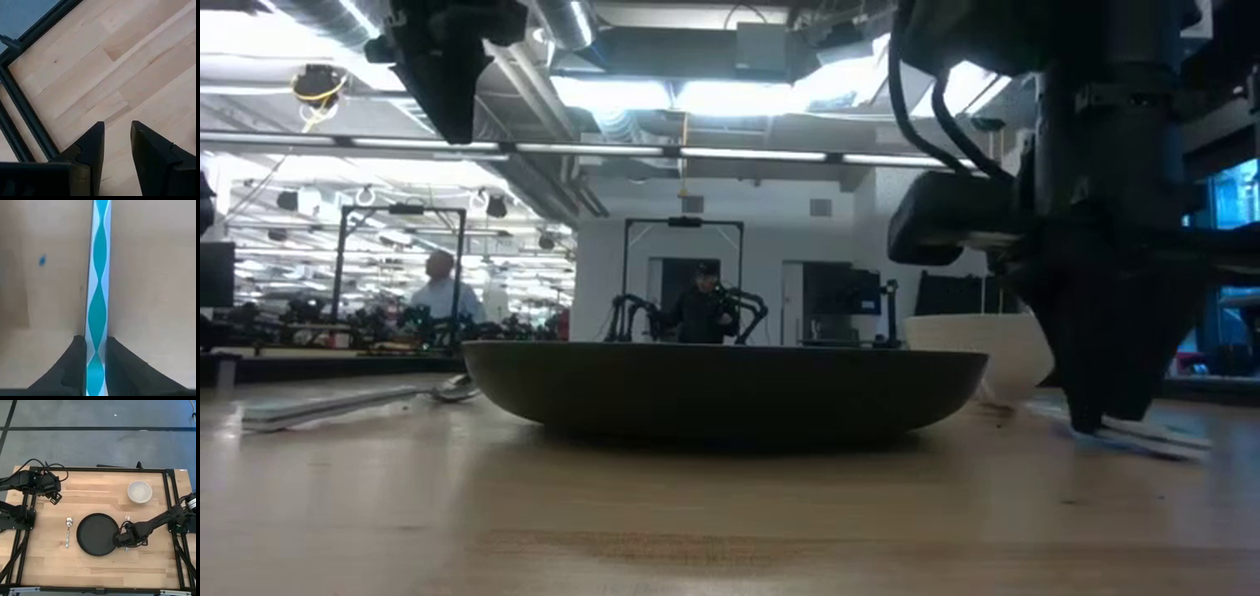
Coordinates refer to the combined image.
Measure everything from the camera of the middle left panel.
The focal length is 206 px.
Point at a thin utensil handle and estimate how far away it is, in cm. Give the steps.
Location: (98, 310)
Endpoints: (86, 309), (107, 309)
Size in the image = 107 - 86 = 21 px
True size ≈ 1.1 cm
Depth = focal length · true size / size in the image = 206 · 1.1 / 21 = 10.8 cm
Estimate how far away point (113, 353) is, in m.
0.082
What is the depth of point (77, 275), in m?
0.104
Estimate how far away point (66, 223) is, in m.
0.095
